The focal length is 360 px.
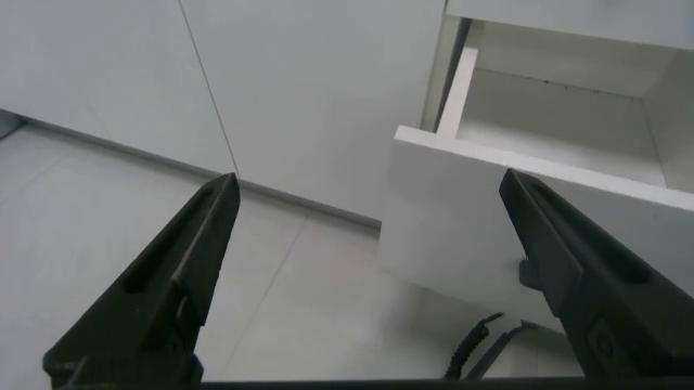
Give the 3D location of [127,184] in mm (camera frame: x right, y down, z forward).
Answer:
(-558, -29, 949)

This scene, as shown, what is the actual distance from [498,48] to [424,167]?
1.466 ft

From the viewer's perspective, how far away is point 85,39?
678 millimetres

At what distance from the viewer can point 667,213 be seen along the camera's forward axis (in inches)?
9.59

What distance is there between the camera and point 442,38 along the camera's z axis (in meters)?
0.446

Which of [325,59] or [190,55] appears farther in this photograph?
[190,55]

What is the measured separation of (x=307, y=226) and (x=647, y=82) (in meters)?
0.690

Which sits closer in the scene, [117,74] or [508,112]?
[508,112]

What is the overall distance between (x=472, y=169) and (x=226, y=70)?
1.572ft

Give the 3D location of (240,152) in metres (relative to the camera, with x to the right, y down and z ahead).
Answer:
(-0.207, -0.090, 0.745)

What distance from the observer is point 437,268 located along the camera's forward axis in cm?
38.1

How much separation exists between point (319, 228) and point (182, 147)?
0.356 m

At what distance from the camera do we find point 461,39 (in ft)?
1.509

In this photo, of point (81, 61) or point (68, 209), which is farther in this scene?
point (68, 209)

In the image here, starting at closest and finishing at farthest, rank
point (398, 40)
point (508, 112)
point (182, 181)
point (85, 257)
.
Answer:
point (398, 40)
point (508, 112)
point (85, 257)
point (182, 181)

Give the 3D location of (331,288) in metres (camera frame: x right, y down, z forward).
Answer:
(-0.021, 0.196, 0.765)

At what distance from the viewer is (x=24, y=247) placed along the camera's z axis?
83.7cm

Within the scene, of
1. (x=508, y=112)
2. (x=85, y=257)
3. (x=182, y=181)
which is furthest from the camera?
(x=182, y=181)

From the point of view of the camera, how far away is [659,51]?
534 mm

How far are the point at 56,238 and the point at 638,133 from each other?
1176 millimetres

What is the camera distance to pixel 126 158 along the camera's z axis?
100.8cm

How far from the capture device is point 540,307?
1.199 feet

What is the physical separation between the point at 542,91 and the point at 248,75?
19.45 inches
